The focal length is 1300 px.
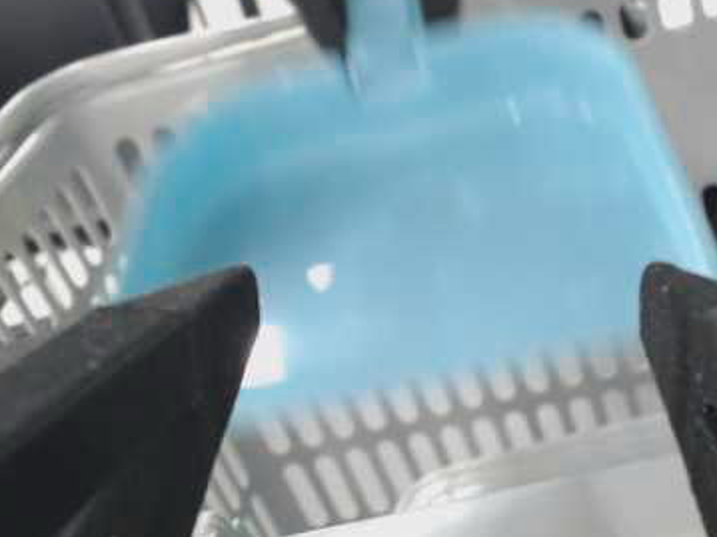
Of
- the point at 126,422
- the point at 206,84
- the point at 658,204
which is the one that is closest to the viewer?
the point at 126,422

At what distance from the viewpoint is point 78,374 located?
107 millimetres

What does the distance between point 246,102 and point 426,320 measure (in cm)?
8.2

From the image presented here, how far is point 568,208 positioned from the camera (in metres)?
0.307

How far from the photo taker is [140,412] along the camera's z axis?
0.116 meters

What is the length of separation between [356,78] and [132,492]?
0.206m

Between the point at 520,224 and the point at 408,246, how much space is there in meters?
0.028

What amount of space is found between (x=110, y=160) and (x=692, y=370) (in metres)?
0.360

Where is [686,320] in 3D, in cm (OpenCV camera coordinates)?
(3.4, 0.5, 13.4)

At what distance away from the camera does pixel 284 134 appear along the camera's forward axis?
1.104 feet

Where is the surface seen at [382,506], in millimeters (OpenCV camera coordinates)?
(9, 85, 467)

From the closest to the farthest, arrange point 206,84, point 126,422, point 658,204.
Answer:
1. point 126,422
2. point 658,204
3. point 206,84

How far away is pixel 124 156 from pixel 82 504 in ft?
1.223

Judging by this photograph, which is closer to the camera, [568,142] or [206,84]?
[568,142]

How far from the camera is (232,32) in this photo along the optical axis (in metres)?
0.446

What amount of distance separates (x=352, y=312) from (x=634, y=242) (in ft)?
0.219

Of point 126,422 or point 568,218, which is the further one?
point 568,218

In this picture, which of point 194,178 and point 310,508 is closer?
point 194,178

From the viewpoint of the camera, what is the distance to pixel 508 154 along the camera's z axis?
32.1cm

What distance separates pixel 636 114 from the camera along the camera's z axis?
0.308 meters

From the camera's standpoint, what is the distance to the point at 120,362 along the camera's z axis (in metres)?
0.111

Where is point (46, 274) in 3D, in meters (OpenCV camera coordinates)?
(-0.106, 0.002, 0.448)

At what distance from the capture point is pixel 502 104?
1.069ft
